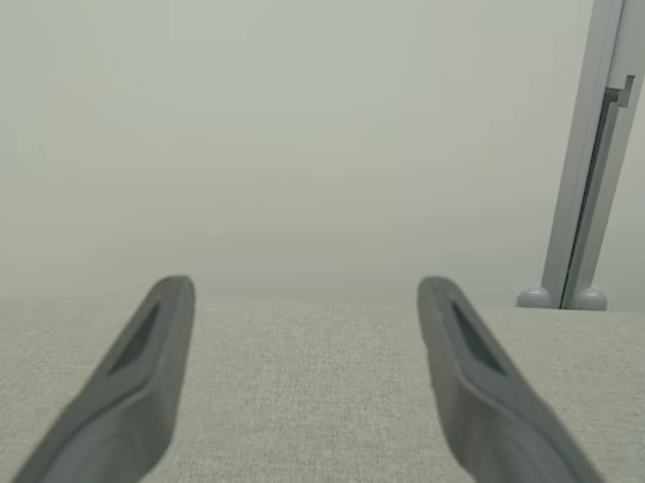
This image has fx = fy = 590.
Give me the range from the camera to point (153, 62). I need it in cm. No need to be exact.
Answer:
69 cm
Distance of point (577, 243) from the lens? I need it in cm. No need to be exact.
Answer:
76 cm
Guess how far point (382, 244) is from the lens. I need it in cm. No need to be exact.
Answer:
76 cm
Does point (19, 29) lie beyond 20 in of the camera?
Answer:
Yes
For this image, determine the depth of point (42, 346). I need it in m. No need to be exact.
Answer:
0.41 m
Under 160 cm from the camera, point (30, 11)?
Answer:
Yes
